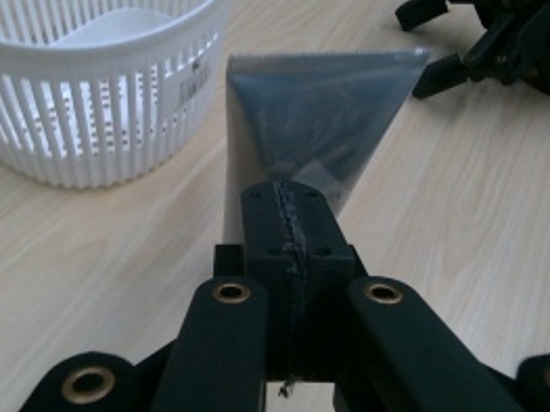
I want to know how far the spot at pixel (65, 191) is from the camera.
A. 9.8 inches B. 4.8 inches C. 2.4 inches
A.
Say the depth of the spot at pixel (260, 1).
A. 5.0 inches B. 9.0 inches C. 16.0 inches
C.
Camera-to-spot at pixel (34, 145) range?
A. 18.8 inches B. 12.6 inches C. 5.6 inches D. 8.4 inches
D.
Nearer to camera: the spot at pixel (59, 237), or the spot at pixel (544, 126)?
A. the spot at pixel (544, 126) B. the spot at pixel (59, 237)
B.
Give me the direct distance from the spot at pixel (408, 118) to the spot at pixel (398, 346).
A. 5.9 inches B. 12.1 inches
B.
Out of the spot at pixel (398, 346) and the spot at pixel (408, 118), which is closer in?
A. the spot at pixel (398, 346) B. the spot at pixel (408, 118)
A.
